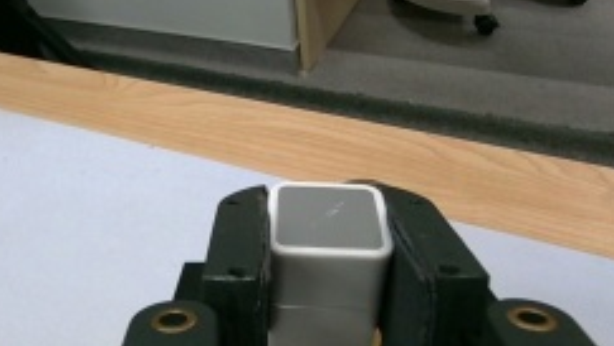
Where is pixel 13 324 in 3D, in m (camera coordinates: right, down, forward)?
(-0.153, 0.079, 0.274)

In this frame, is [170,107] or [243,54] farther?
[243,54]

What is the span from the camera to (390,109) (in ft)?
4.801

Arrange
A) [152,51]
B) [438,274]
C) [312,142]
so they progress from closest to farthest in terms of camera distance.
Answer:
[438,274] → [312,142] → [152,51]

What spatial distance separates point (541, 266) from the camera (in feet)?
0.929

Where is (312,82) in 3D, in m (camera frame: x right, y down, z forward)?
(0.012, -0.258, 1.582)

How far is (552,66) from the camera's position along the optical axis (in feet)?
5.091

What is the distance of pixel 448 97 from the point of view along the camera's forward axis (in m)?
1.483

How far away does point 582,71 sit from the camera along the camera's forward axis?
60.20 inches

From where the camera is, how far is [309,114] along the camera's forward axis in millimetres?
427

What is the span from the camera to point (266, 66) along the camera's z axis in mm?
1615

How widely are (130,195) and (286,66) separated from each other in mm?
1293

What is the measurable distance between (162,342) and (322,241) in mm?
34

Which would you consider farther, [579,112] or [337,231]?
[579,112]

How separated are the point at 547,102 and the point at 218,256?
1.510 meters

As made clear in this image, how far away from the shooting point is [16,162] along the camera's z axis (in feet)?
1.233

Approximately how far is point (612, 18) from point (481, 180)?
5.426ft

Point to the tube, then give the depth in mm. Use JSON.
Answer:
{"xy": [327, 299], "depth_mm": 90}
